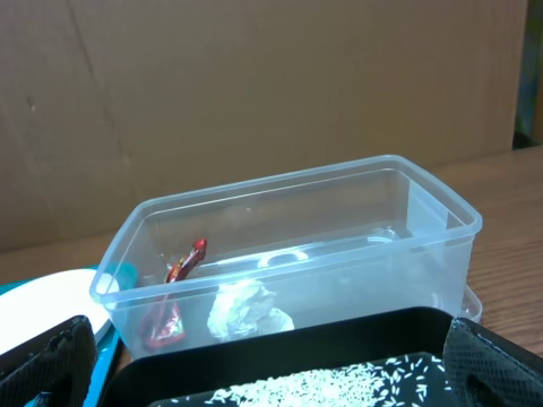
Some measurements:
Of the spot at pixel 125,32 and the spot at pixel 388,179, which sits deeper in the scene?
spot at pixel 125,32

